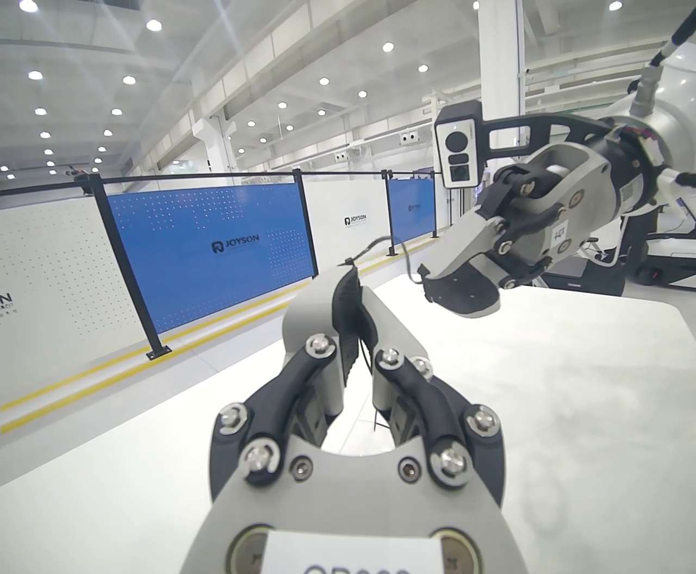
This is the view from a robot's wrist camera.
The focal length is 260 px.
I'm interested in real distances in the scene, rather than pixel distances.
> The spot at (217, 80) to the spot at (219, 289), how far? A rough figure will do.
It's about 504 centimeters.
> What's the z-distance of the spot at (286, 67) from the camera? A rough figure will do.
Somewhere near 470 centimeters.
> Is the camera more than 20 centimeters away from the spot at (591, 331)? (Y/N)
Y.
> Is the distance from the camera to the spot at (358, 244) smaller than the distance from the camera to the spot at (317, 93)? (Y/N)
Y.
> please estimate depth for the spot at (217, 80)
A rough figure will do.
Depth: 470 centimeters.
